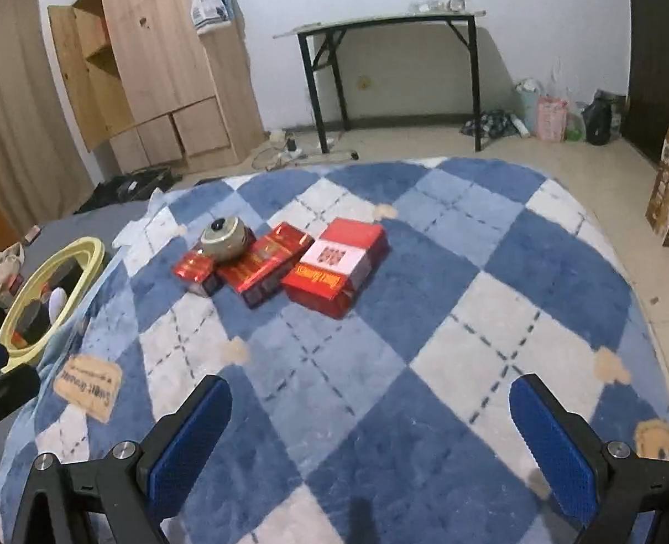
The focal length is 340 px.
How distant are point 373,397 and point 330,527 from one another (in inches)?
3.55

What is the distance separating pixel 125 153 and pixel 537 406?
2.662 meters

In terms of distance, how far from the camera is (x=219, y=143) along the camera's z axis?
1.869 metres

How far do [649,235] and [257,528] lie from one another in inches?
53.94

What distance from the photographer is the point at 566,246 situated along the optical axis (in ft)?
0.814

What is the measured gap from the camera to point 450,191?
34.7cm

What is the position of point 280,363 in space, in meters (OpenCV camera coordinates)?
(-0.042, 0.070, 0.255)

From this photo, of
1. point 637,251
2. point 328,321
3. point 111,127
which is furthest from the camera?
point 111,127

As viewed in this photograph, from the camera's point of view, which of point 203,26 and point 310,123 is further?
point 310,123

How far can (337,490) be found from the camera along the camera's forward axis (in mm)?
174

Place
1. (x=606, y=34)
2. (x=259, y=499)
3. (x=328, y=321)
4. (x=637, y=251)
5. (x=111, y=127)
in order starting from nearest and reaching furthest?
(x=259, y=499) → (x=328, y=321) → (x=637, y=251) → (x=606, y=34) → (x=111, y=127)

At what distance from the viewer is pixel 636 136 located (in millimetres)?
1236

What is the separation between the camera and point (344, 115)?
1.943 meters

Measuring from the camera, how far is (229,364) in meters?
0.287

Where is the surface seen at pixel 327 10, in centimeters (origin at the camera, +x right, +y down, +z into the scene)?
(-8.9, -147.3, 152.7)

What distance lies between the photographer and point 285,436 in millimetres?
210

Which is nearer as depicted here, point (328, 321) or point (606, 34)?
point (328, 321)

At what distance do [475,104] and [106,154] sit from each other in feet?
8.223

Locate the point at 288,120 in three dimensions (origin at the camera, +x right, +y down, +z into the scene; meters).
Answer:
(-0.321, -0.987, 2.096)

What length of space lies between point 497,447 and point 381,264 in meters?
0.181

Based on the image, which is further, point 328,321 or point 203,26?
point 203,26

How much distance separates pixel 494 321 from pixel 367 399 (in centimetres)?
10.4

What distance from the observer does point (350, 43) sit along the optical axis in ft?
5.397
